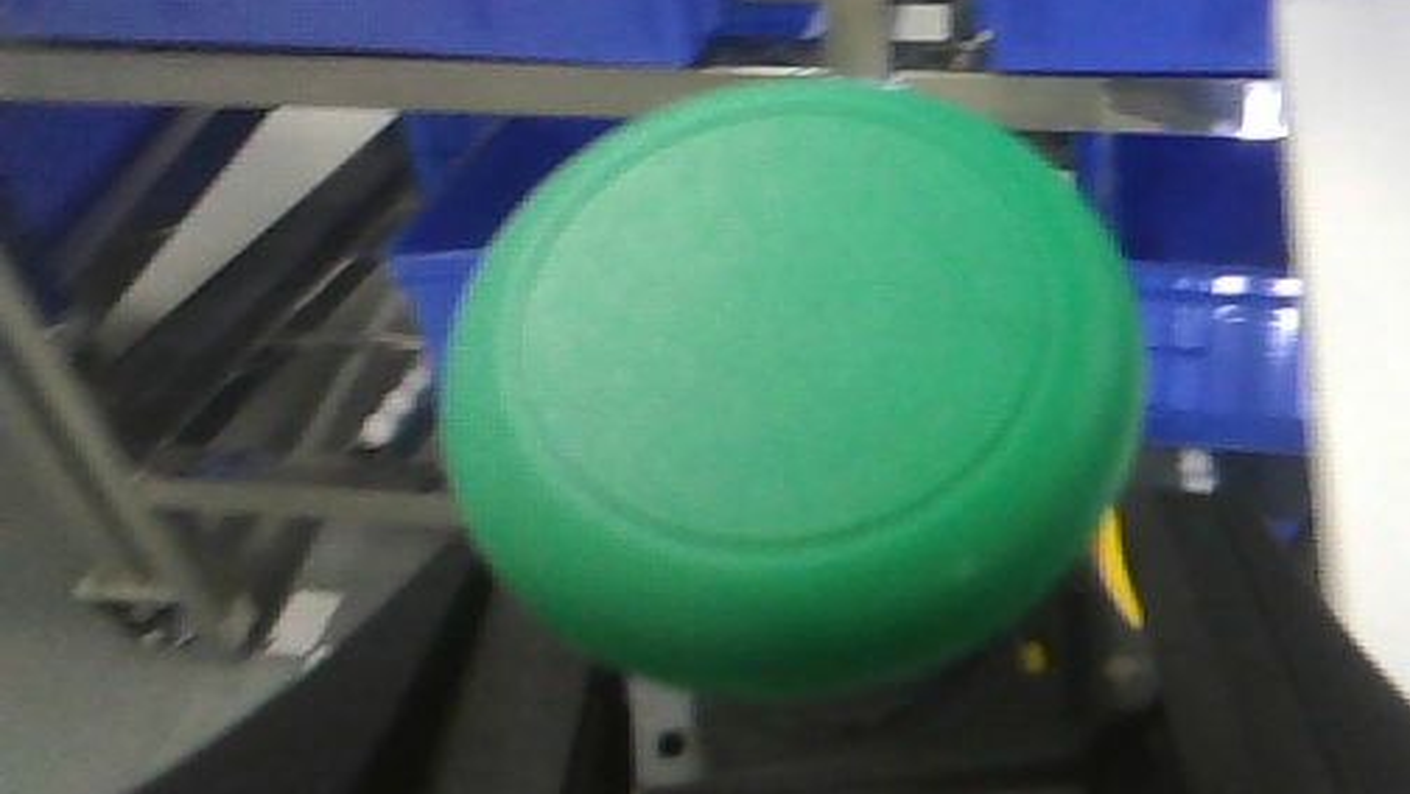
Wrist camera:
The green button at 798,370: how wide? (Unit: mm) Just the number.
42
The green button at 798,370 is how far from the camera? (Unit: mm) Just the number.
83
